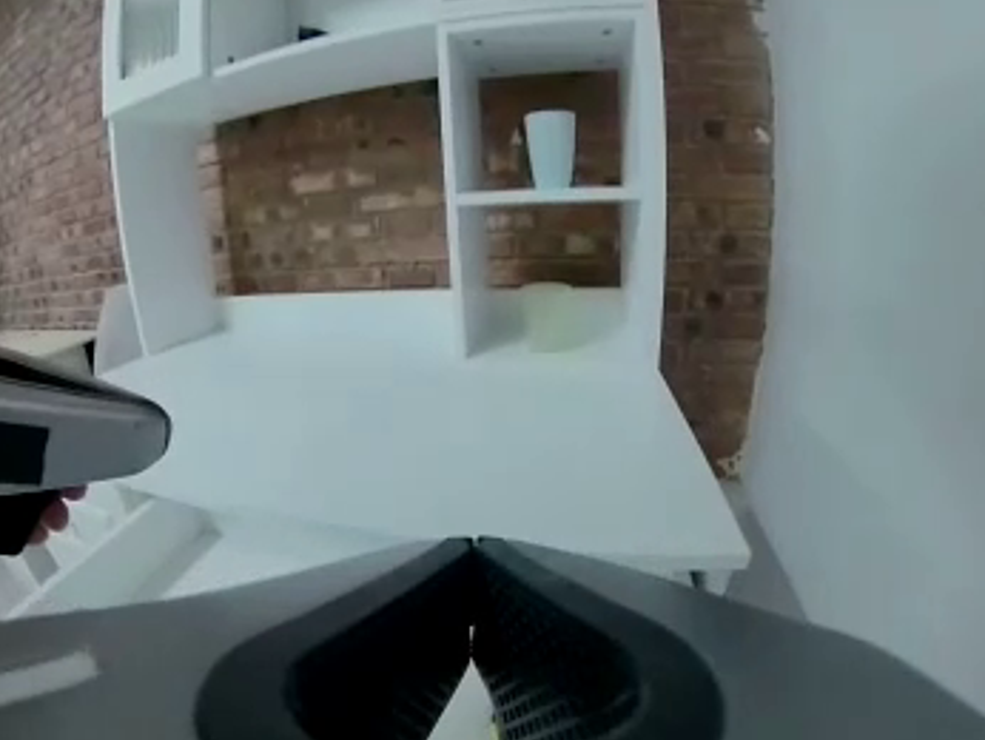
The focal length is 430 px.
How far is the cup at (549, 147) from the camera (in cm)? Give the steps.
True span ≈ 11.9 cm
Edges: (549, 112), (549, 189)
Span in pixels = 189 − 112 = 77 px
Distance from the camera = focal length × true span / span in pixels = 430 × 11.9 / 77 = 66.5 cm
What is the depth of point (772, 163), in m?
0.773
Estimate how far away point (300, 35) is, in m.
0.680
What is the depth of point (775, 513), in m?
0.792
